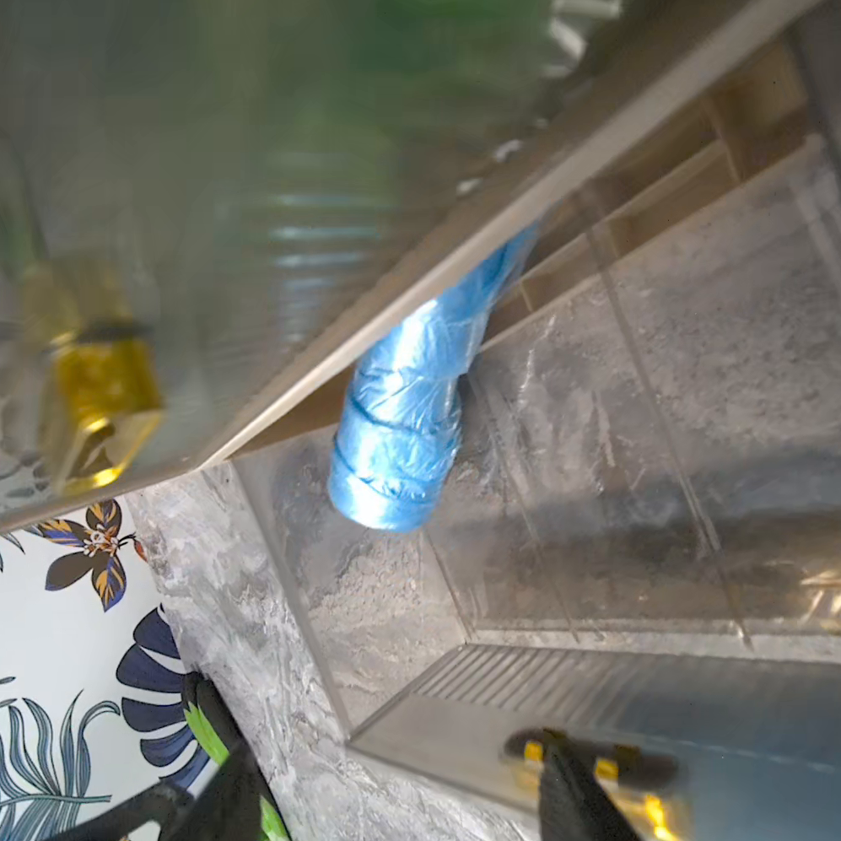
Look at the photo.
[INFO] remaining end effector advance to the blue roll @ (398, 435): 96 millimeters.
